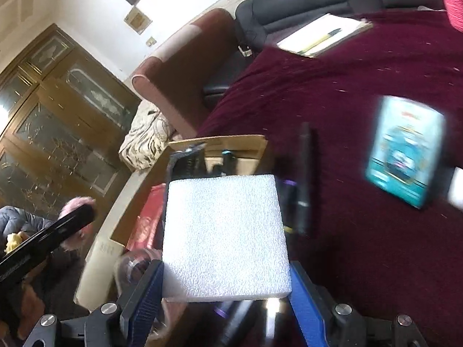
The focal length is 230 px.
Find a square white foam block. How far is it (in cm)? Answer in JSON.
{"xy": [224, 247], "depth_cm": 11.9}
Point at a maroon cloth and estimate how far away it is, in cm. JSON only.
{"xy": [385, 257], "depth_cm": 13.6}
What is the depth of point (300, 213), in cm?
19.4
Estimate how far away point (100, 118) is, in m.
2.597
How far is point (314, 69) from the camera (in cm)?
31.5
